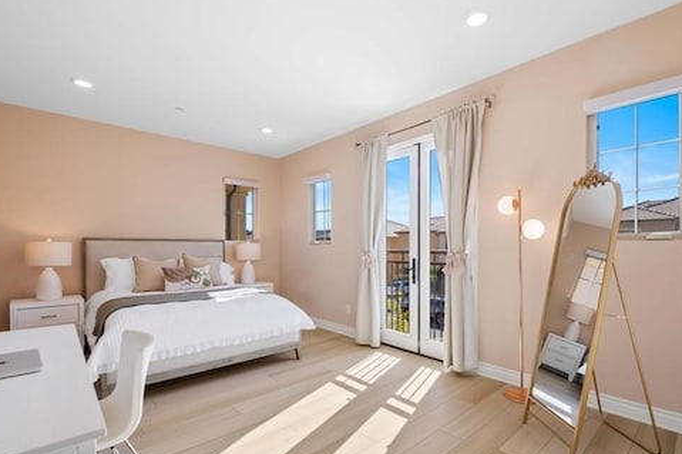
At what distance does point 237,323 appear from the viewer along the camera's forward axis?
3223 millimetres

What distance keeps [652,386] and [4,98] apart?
621 cm

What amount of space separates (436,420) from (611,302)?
1450 millimetres

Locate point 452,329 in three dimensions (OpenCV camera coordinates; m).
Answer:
(1.04, 0.95, 3.07)

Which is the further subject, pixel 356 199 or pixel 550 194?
pixel 356 199

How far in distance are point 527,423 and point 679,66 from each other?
247 cm

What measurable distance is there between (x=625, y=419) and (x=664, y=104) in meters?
2.10

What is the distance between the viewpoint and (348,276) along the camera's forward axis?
4.58 meters

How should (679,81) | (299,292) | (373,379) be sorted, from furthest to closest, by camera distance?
(299,292) → (373,379) → (679,81)

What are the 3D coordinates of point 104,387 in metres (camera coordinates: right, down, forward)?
(-1.82, 1.27, 2.79)

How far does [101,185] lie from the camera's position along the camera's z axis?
456 cm

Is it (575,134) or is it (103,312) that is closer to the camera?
(575,134)

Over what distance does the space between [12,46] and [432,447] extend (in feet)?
13.6

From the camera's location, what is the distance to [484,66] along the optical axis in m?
2.93

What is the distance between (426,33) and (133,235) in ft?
13.8

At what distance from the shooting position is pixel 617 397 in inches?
85.6

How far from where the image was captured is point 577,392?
1818 mm

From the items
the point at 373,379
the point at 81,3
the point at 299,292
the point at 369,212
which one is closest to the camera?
the point at 81,3

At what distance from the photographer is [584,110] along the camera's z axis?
2.46 meters

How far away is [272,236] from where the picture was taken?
587 centimetres

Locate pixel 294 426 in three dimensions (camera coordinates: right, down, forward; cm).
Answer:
(-30, 132, 224)

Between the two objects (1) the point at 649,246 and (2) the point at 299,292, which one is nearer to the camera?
(1) the point at 649,246

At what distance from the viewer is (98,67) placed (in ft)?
10.6
